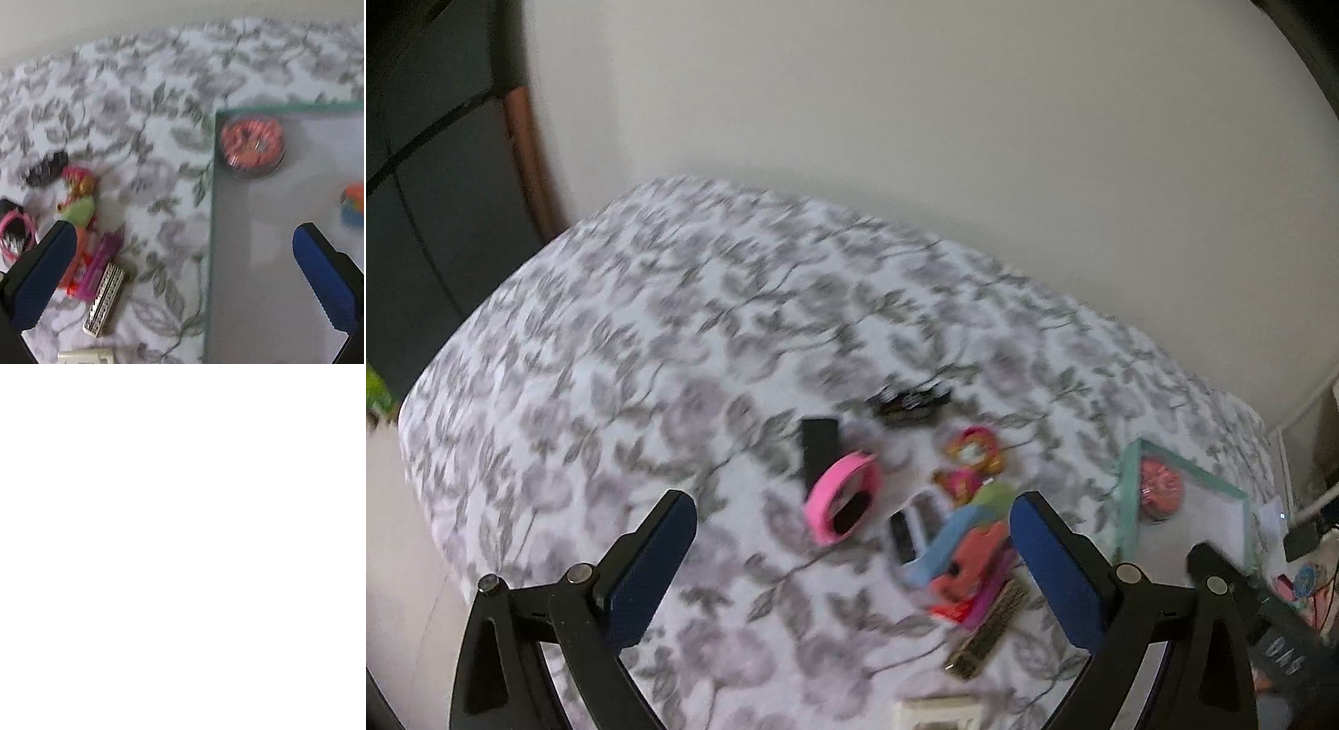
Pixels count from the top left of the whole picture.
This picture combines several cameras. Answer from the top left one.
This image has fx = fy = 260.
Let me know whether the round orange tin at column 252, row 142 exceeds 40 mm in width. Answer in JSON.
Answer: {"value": true}
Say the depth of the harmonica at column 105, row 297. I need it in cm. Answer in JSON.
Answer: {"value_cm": 21.4}
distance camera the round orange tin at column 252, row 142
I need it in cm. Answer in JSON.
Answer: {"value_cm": 25.0}
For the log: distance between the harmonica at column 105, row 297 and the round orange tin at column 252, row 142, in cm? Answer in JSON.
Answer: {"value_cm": 21.1}
